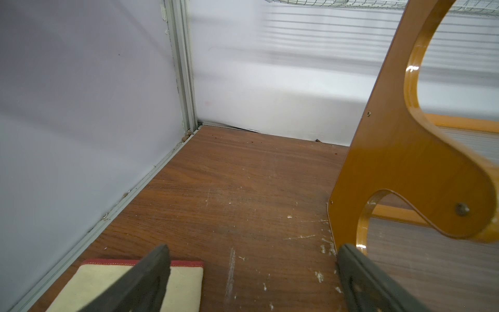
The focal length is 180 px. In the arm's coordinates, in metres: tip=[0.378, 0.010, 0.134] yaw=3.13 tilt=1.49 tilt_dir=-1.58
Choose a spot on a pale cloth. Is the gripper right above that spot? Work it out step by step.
Pale cloth: at (186, 280)
Spot straight below the gripper: below the picture
Offset right in the picture ≈ -0.063 m
Offset up in the picture ≈ 0.038 m
Picture right, in the arm's axes = (cos(yaw), sin(yaw)) = (cos(3.13), sin(3.13)) = (-1.000, 0.012)
Picture up, in the arm's axes = (-sin(yaw), cos(yaw)) = (-0.012, -1.000)
Move = offset right × picture right + offset up × picture up = -0.063 × (-1.000, 0.012) + 0.038 × (-0.012, -1.000) = (0.063, -0.039) m
Goal = tip + move = (0.378, 0.010) + (0.063, -0.039) = (0.441, -0.029) m
Length of the move = √(0.063² + (-0.039)²) = 0.074 m
Lined up (within 0.02 m)? 0.074 ≥ 0.02, so no
